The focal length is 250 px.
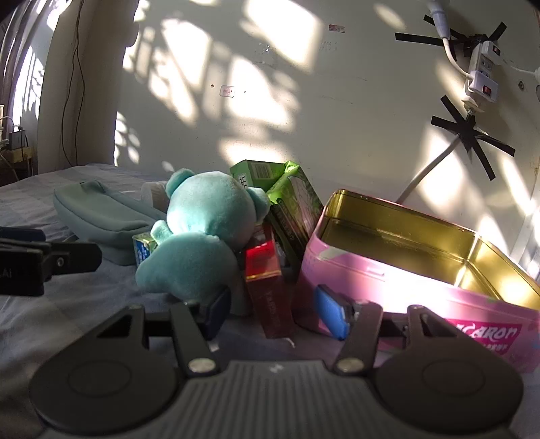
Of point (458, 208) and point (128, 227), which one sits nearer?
point (128, 227)

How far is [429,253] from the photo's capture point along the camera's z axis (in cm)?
40.4

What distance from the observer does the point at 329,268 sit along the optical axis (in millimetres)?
165

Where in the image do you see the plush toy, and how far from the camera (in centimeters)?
(203,230), 16.5 centimeters

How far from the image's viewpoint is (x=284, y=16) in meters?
0.365

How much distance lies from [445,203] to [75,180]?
0.783 m

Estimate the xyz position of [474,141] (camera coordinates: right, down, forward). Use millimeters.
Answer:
(398, -184, 366)

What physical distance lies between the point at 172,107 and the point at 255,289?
51.3 centimetres

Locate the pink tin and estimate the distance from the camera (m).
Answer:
[405,297], 0.151 m

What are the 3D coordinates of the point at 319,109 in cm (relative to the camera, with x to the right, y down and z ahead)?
(8.0, -23.1, 42.9)

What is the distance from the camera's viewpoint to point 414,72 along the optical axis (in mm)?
355

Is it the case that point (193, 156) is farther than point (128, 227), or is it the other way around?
point (193, 156)

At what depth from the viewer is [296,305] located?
0.615 ft

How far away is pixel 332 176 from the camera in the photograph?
18.48 inches

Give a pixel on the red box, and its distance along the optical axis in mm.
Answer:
(265, 270), 155 mm

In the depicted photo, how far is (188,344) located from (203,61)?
55.9 cm

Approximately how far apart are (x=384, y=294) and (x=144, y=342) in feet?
0.480

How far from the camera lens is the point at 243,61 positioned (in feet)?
1.377

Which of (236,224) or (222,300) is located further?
(236,224)

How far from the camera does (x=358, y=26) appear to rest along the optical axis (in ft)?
1.131
